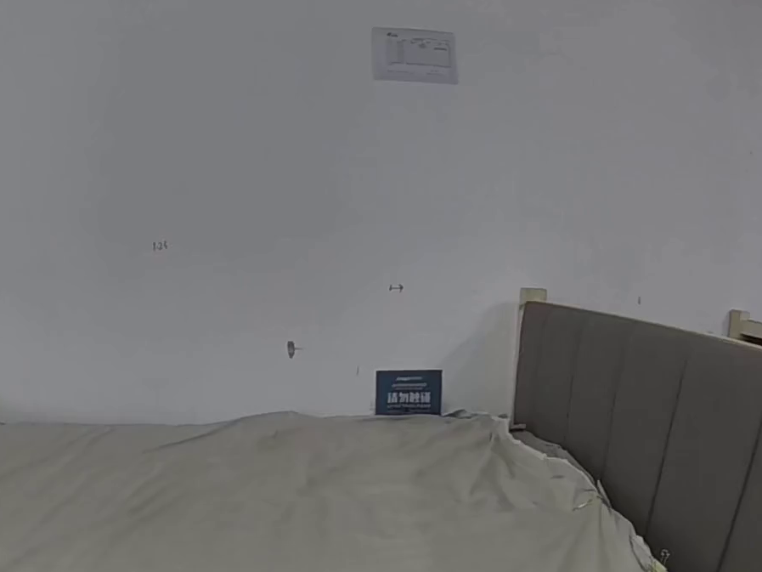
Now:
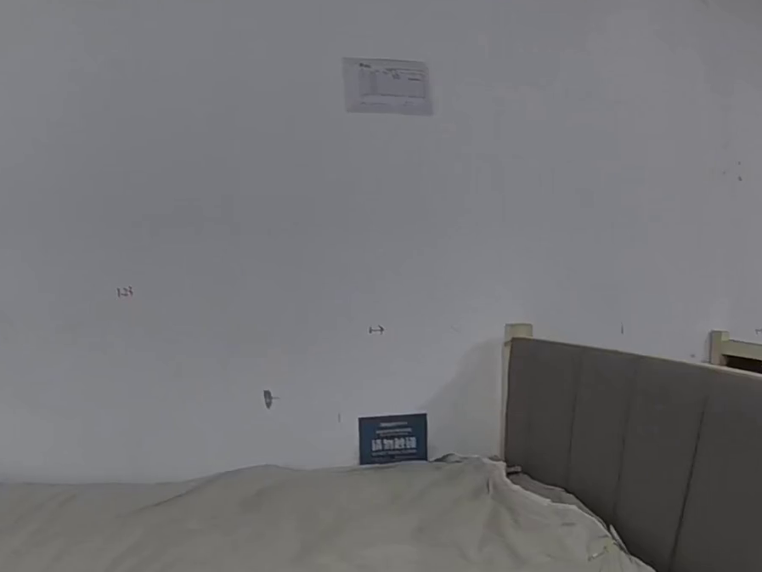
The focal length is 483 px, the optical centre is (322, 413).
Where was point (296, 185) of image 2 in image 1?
[323, 149]
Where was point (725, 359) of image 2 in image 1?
[741, 338]
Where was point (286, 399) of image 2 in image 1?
[308, 350]
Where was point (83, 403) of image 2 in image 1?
[118, 349]
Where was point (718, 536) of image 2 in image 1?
[690, 494]
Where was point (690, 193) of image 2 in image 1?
[715, 171]
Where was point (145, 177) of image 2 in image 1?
[180, 139]
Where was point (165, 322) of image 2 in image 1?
[196, 275]
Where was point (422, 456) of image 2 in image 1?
[435, 411]
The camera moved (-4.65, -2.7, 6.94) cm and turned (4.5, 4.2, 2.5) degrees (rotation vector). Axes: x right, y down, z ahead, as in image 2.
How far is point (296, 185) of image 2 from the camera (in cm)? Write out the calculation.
In image 1: (323, 149)
Lens distortion: too large to triangulate
Depth: about 107.5 cm
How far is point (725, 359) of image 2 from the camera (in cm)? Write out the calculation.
In image 1: (741, 338)
Lens distortion: too large to triangulate
Depth: about 121.2 cm
